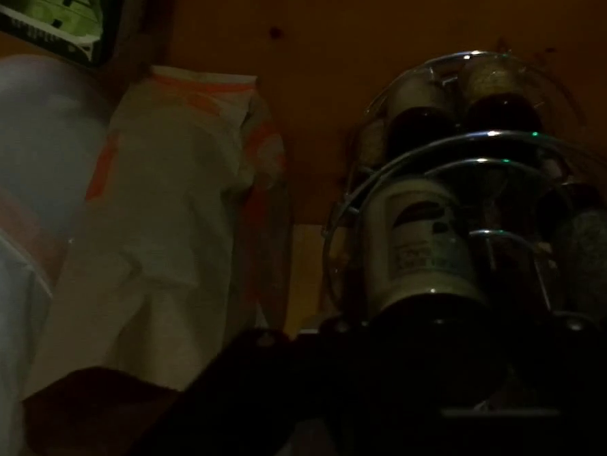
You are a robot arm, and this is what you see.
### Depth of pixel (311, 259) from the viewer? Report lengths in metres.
That's 0.487 metres.

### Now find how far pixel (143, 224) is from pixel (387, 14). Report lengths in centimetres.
24.0 centimetres

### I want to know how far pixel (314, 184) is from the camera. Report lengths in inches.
19.0 inches, roughly.

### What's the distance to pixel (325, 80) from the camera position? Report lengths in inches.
It's roughly 16.3 inches from the lens.

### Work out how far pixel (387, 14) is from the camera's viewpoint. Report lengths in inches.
About 14.6 inches.

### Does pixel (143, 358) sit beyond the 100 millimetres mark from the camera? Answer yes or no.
Yes

